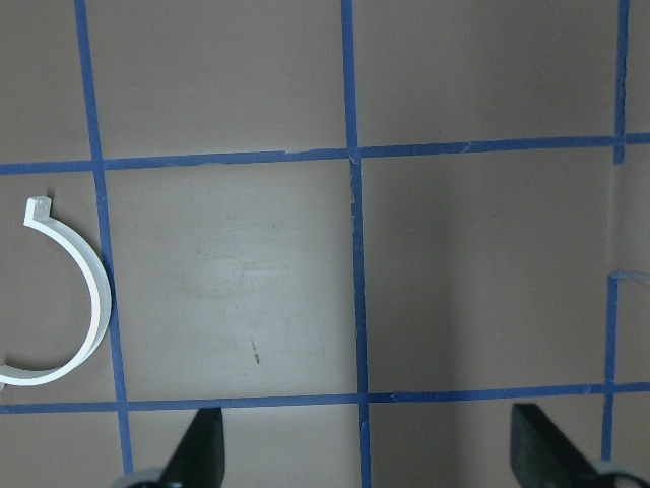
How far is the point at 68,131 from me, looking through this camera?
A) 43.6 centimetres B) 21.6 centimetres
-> A
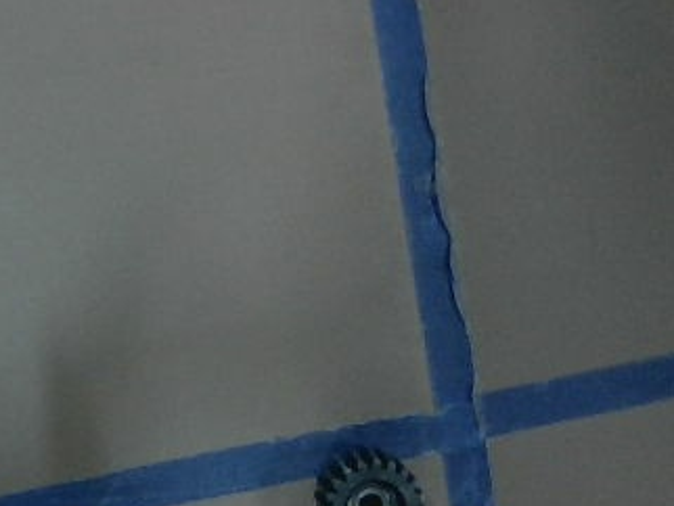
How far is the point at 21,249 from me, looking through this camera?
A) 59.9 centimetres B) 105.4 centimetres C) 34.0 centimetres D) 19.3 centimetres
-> D
